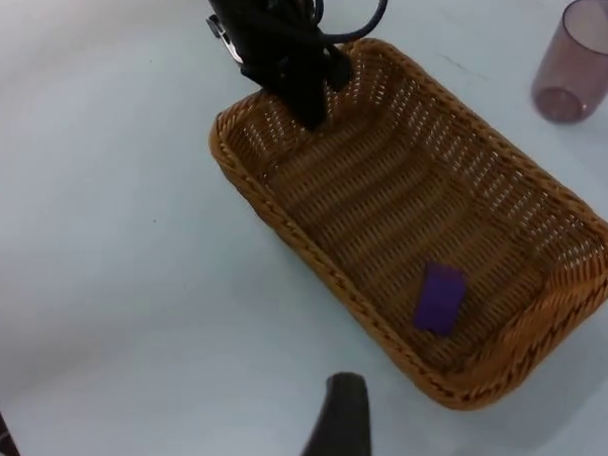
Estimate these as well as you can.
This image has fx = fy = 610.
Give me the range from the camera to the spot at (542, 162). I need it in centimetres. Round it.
Close to 58 centimetres.
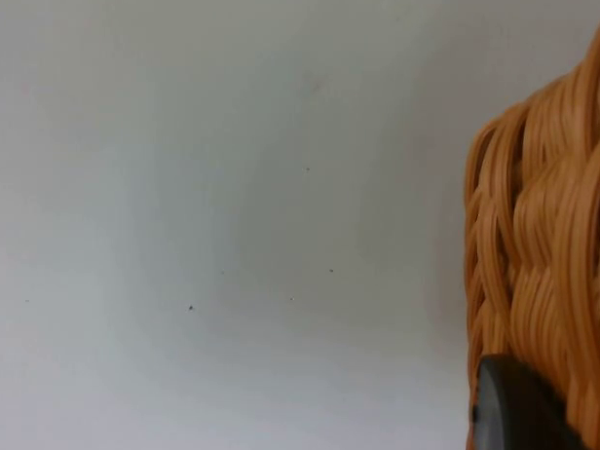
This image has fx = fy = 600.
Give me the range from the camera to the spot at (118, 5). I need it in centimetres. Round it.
Close to 20 centimetres.
